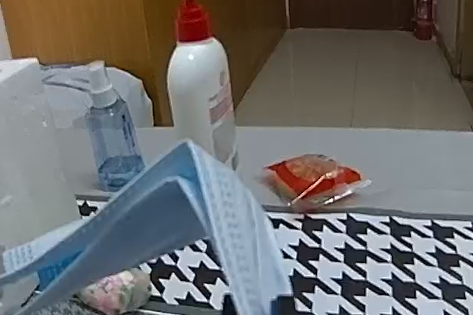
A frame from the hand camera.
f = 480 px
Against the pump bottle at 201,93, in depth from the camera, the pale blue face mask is closer.
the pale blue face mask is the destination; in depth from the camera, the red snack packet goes closer
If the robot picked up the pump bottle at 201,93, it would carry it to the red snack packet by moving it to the right in the frame.
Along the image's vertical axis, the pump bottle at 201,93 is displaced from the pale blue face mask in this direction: up.
